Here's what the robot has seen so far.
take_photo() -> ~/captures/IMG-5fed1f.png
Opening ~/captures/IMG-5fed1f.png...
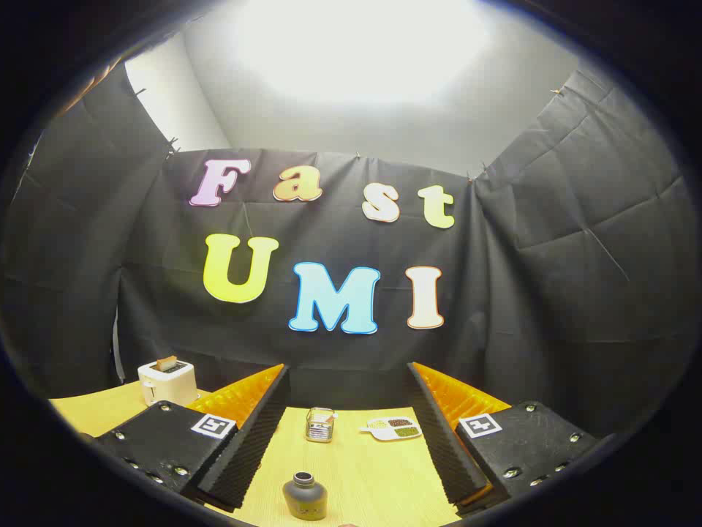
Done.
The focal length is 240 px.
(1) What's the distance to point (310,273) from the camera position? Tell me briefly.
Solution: In camera coordinates, point (310,273) has a depth of 89.4 centimeters.
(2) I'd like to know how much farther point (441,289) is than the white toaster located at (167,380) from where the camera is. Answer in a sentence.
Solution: Behind the white toaster located at (167,380), at a greater camera distance, sits point (441,289), by 47.5 centimeters.
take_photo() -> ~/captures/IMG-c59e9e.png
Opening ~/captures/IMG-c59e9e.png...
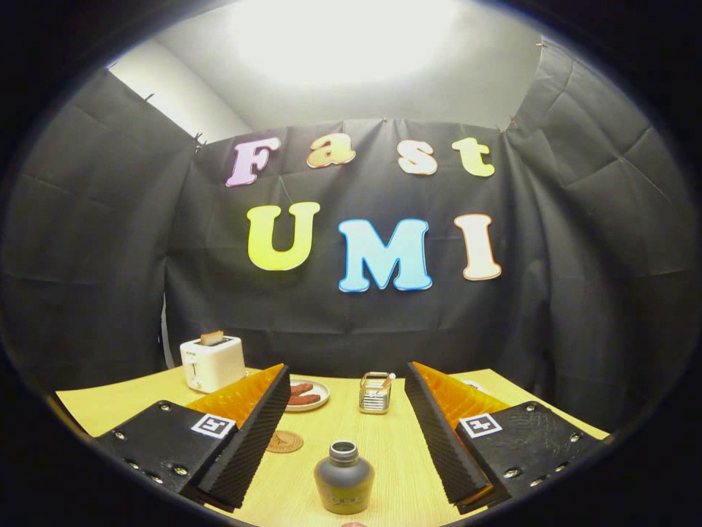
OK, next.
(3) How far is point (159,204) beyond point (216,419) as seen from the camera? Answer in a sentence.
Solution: Subtracting the depth of point (216,419) from that of point (159,204) gives 90.4 centimeters.
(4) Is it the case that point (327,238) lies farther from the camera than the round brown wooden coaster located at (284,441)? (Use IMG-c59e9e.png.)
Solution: yes
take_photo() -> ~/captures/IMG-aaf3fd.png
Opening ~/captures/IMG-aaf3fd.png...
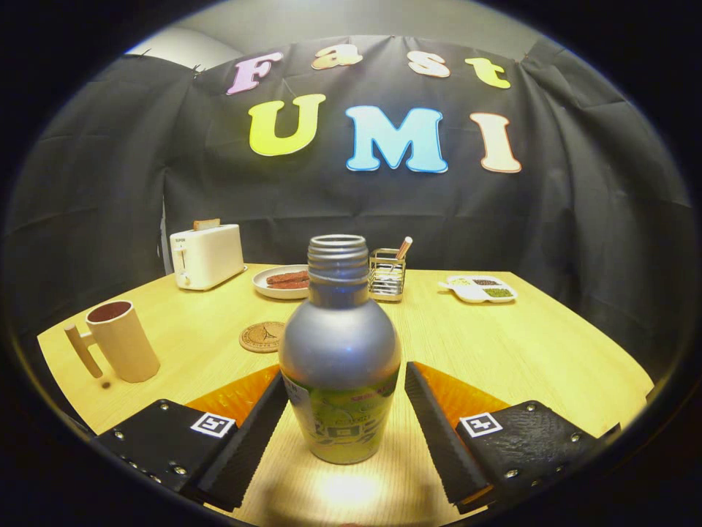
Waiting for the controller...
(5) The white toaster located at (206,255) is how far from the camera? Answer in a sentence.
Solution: From where the picture was taken, the white toaster located at (206,255) is about 53.1 centimeters away.
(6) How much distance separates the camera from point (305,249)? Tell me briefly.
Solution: The z-distance from the camera to point (305,249) is 81.2 centimeters.
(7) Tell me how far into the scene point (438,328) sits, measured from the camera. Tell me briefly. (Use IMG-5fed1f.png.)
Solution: The depth of point (438,328) is 85.7 centimeters.
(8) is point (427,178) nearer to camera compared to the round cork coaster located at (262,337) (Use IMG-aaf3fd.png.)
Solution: no
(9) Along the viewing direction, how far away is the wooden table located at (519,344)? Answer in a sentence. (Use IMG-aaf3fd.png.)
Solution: The distance between the camera and the wooden table located at (519,344) comes out to 25.9 centimeters.
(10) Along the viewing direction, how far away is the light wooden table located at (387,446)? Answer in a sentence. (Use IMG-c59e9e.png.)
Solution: Looking through the camera, the light wooden table located at (387,446) is about 30.9 centimeters away.
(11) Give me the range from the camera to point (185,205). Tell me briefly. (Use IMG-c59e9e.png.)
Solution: Point (185,205) lies at roughly 108.9 centimeters from the camera.
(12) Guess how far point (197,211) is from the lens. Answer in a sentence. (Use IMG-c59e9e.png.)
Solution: The estimated depth of point (197,211) from the camera is 105.8 centimeters.
